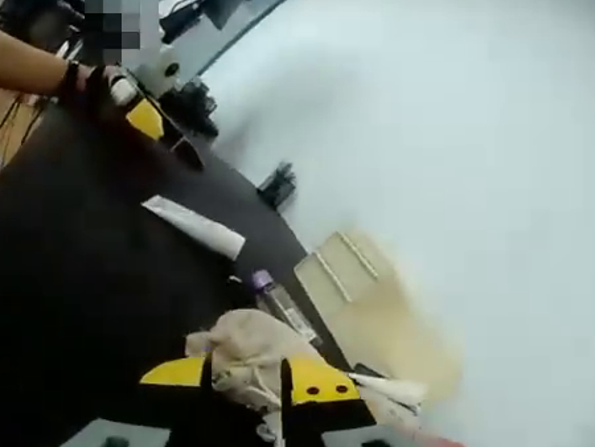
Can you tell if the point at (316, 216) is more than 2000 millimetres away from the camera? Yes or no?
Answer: No.
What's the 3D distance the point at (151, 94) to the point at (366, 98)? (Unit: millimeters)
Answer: 866 millimetres.
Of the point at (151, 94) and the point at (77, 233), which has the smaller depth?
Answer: The point at (77, 233).
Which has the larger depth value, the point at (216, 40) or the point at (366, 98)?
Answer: The point at (216, 40).
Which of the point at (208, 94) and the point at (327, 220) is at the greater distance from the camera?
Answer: The point at (208, 94).
